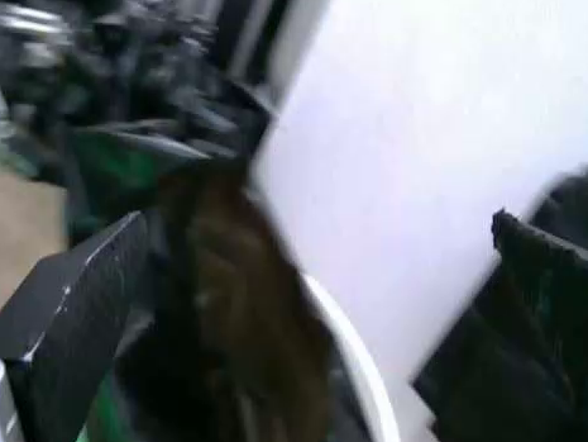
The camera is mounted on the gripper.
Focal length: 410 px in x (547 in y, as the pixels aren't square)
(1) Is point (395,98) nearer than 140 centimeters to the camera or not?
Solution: yes
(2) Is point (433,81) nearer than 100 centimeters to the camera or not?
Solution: yes
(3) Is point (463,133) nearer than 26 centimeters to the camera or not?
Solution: no
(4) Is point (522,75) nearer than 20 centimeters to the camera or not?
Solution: no
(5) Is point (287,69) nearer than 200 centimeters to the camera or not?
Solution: yes
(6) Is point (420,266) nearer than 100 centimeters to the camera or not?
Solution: yes
